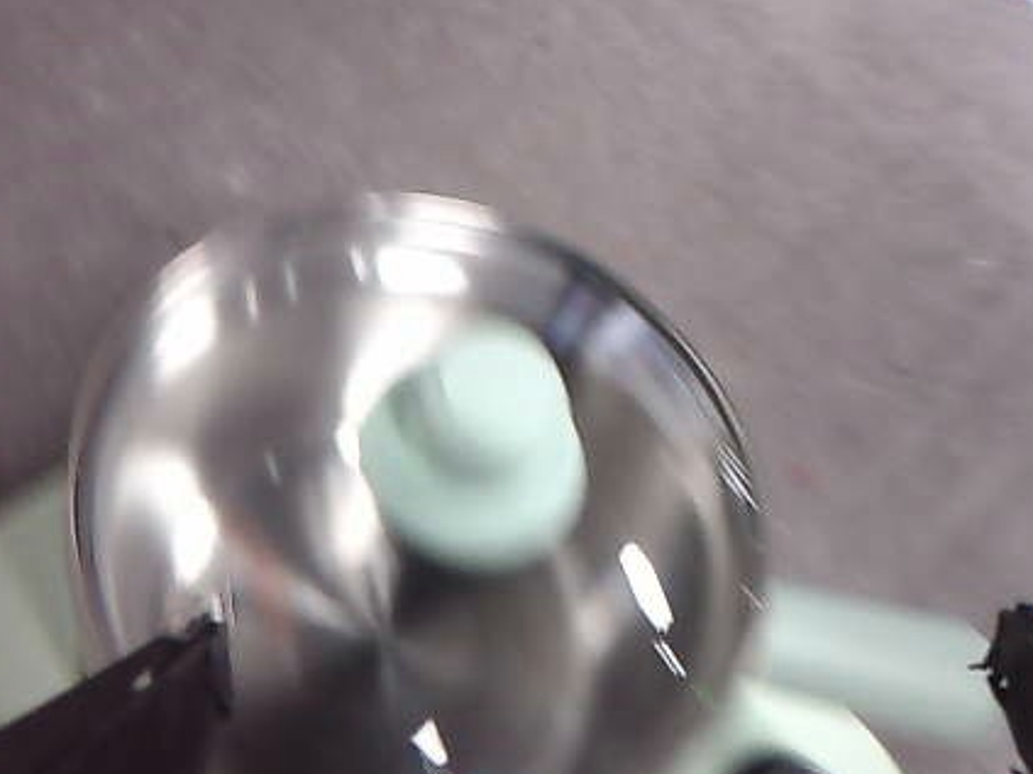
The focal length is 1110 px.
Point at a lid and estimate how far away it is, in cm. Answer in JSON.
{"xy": [489, 616], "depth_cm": 23.3}
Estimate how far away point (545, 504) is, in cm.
23.6
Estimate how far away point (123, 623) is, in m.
0.214
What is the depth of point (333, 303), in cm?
25.6
